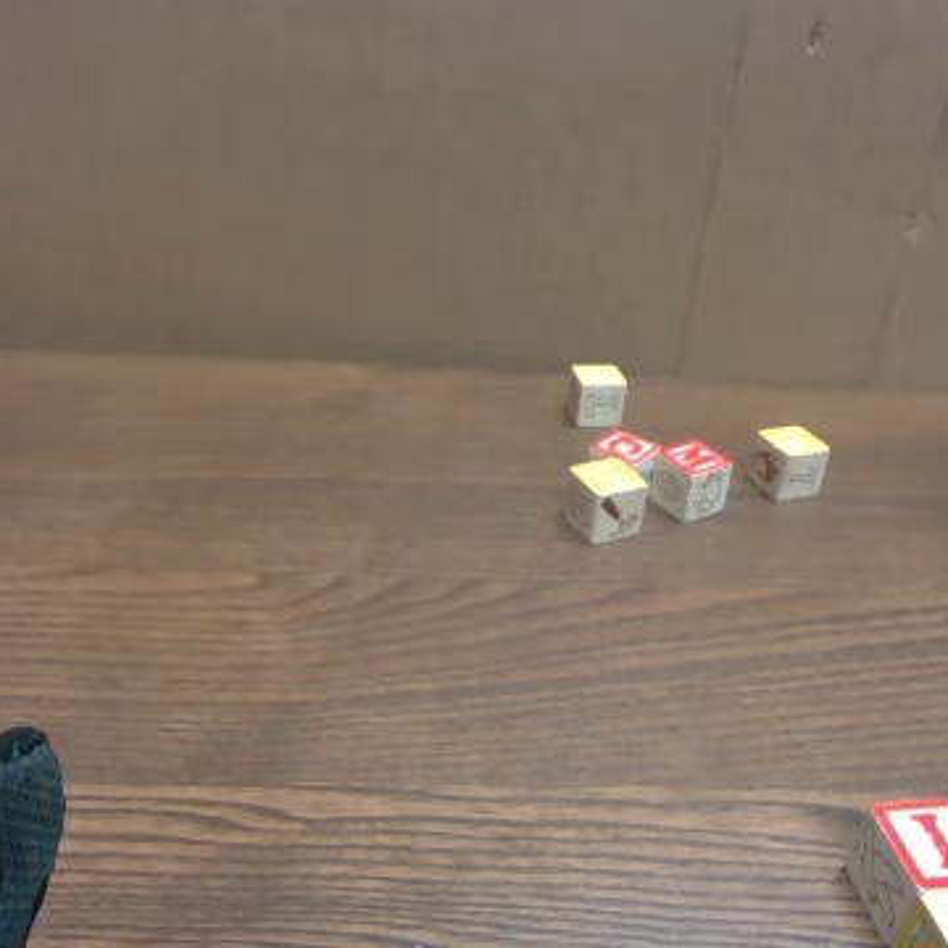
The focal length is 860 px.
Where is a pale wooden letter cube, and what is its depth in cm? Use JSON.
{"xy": [609, 488], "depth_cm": 42.5}
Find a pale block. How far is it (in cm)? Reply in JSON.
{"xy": [691, 464], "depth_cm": 45.1}
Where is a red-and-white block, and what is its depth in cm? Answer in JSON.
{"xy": [901, 867], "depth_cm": 24.9}
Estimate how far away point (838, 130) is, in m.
0.549
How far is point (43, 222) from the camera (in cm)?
58.2
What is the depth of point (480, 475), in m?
0.491
